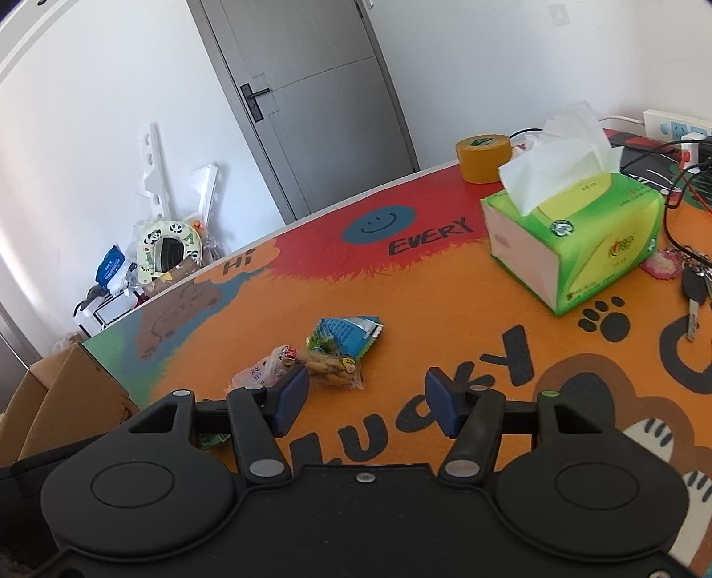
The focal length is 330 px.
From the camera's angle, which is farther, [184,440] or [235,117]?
[235,117]

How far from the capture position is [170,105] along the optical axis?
4.462ft

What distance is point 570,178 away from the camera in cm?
19.6

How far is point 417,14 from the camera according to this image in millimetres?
939

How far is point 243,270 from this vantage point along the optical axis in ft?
1.454

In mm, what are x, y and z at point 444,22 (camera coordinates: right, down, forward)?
(271, -927, 830)

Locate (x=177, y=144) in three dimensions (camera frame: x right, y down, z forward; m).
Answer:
(-1.029, -0.815, 1.483)

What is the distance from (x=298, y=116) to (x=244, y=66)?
43.4 cm

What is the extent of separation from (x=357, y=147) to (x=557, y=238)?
179.1 cm

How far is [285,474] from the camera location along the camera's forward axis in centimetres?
5.5

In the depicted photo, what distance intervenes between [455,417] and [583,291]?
0.544ft

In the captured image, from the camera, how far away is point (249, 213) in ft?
5.922

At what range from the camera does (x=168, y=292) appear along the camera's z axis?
0.492 metres

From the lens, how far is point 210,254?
5.506ft

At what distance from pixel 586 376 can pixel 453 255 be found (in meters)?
0.172

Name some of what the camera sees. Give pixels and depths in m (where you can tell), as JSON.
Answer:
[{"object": "nut packet", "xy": [343, 343], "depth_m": 0.232}, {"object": "yellow tape roll", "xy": [483, 158], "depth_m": 0.389}, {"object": "cardboard box", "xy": [58, 400]}, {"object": "pink packet", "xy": [263, 374], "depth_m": 0.221}, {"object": "green tissue box", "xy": [574, 240], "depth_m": 0.171}, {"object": "power strip", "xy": [677, 129]}]

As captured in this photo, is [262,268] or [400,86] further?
[400,86]

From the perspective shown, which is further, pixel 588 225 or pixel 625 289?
pixel 625 289
